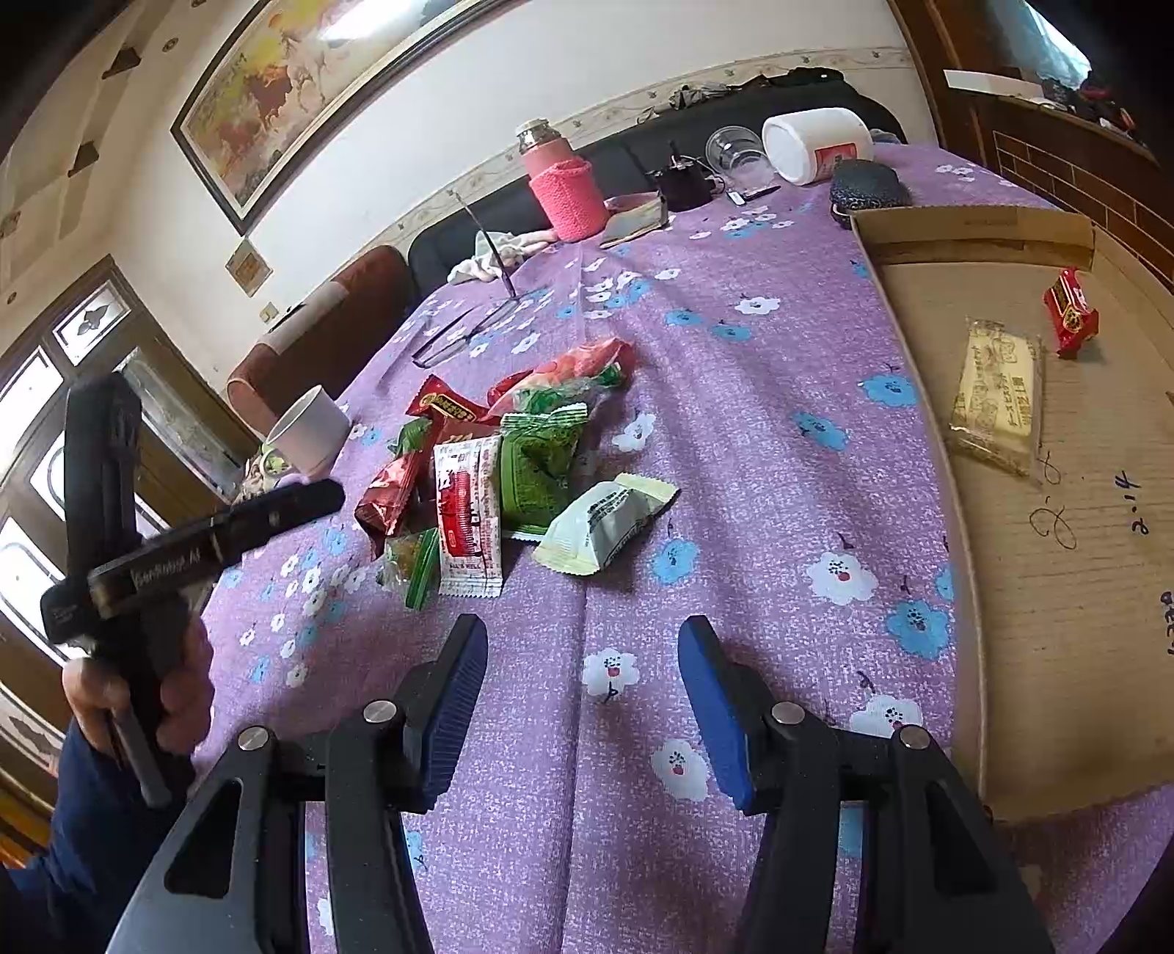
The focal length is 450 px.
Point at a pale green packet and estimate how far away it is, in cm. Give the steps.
Location: (604, 521)
Opposite edges: (579, 495), (626, 544)
Span in pixels = √((626 - 579)² + (544 - 495)²) = 68 px
True span ≈ 2.5 cm
Distance = focal length × true span / span in pixels = 450 × 2.5 / 68 = 16.5 cm
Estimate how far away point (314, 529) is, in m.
0.33
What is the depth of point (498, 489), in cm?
19.6
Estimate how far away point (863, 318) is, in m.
0.19
